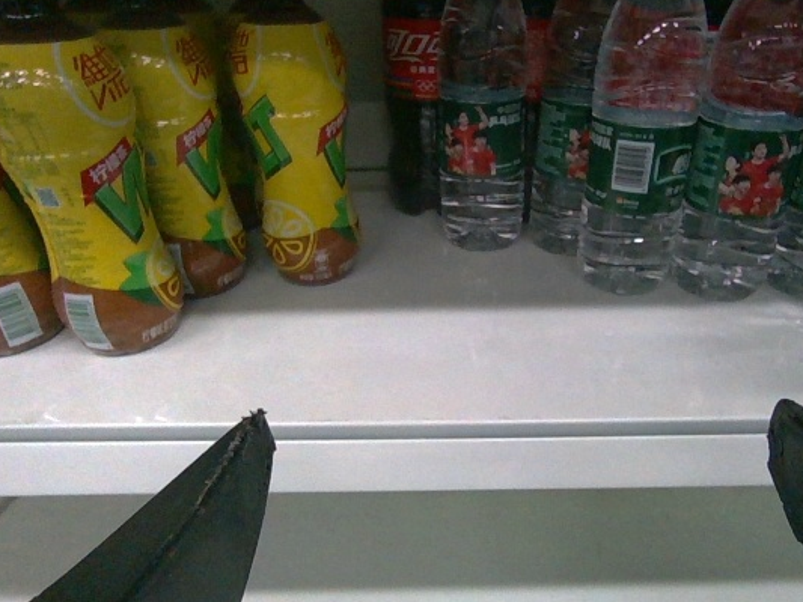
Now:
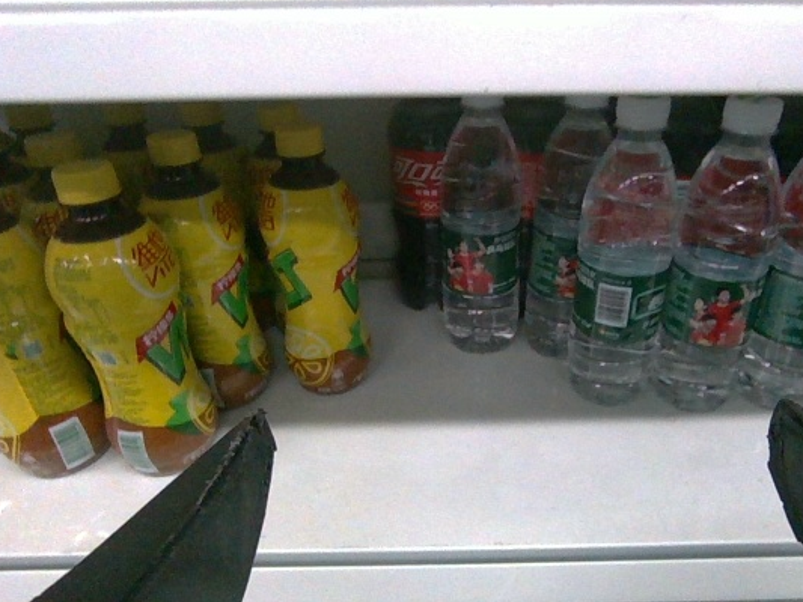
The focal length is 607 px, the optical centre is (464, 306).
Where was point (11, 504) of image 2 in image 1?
out of view
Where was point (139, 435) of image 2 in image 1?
[88, 299]
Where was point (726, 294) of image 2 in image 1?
[763, 148]
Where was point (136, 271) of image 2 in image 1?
[79, 85]
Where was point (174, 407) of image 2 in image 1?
[129, 268]
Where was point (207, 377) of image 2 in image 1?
[172, 252]
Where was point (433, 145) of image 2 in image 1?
[430, 13]
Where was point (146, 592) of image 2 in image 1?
on the gripper
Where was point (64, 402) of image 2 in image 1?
[2, 263]
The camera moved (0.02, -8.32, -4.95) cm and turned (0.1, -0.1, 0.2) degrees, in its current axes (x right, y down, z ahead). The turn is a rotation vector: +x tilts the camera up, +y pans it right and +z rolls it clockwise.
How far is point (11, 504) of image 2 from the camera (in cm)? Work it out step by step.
In image 1: out of view, so can't triangulate
Depth by eye ~ 38.2 cm
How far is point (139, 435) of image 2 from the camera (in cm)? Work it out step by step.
In image 1: (88, 299)
Lens distortion: small
Corrected for the turn = (88, 299) rotated by (-0.1, 0.1, -0.2) degrees = (89, 301)
Parallax in y = 301 - 435 = -134 px
Pixels from centre = 301 - 306 = -5 px
Depth = (focal length * move down - pixels from centre * move ahead) / parallax = (607 * (-8.32) - (-5) * (-4.95)) / (-134) = (-5050.24 - 24.75) / (-134) = -5074.99 / (-134) = 37.9 cm
